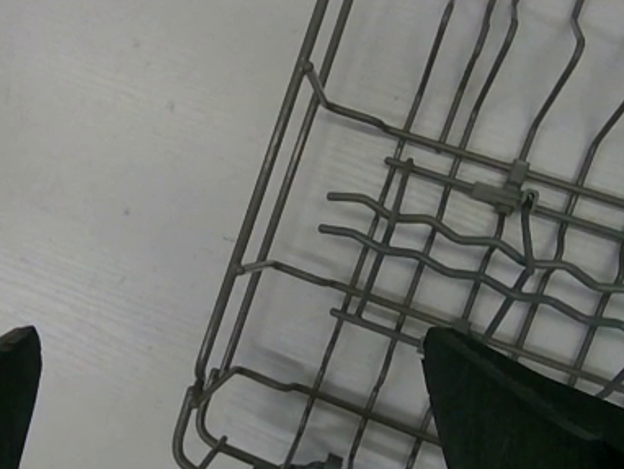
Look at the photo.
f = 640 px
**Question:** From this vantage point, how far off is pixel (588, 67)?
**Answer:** 326mm

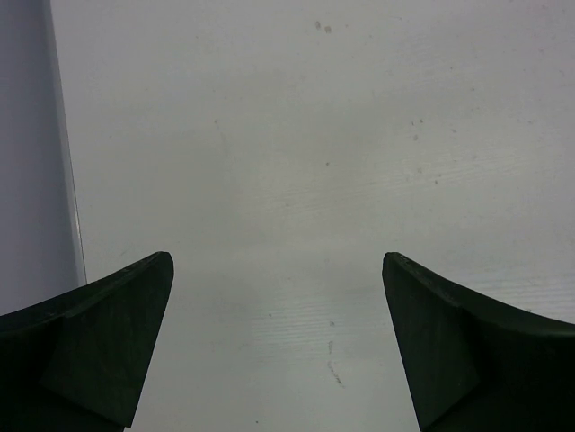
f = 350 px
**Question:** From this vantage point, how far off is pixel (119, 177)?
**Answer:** 382mm

